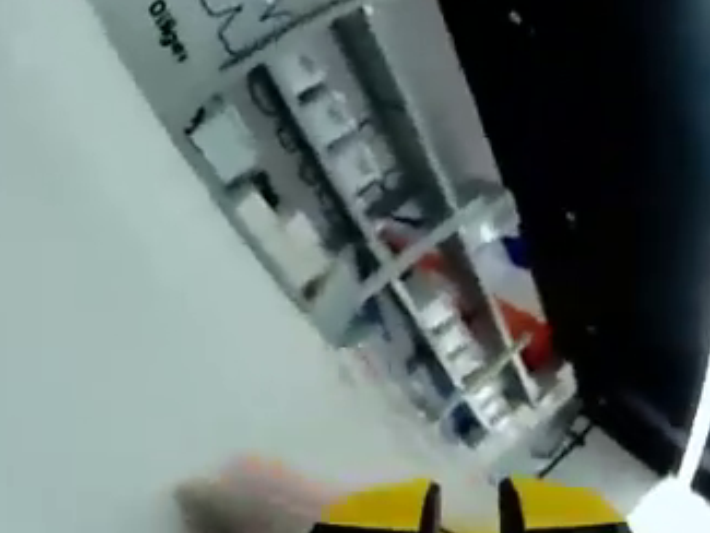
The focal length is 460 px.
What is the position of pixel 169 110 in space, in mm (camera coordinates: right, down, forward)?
(-1178, -928, 2576)

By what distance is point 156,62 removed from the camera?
240.1 cm

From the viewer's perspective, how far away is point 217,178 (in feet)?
8.332

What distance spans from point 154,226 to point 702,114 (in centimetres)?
282.2

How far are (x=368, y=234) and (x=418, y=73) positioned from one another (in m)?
1.332

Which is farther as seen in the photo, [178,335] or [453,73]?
[453,73]

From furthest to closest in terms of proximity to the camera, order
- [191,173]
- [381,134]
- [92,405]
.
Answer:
[381,134] > [191,173] > [92,405]

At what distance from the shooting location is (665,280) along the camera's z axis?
124.19 inches

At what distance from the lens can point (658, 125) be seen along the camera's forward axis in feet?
7.808

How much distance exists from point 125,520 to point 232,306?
447mm

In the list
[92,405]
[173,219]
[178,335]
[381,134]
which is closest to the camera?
[92,405]

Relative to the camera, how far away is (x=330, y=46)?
2779mm

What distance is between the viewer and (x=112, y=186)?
1.248ft

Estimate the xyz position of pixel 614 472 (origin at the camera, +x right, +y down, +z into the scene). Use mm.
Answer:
(3048, 2568, 4609)

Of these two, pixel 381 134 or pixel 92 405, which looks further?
pixel 381 134

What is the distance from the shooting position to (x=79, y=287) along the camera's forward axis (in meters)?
0.216

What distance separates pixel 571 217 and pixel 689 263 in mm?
1184

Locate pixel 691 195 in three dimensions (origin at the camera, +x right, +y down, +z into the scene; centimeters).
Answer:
(219.2, -50.3, 246.4)

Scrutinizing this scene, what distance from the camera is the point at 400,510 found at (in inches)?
3.56

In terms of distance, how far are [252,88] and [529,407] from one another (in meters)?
4.424

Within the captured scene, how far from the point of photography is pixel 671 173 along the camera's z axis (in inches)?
98.82

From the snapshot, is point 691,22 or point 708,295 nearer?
point 691,22

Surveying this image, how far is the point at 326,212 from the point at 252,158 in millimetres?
928
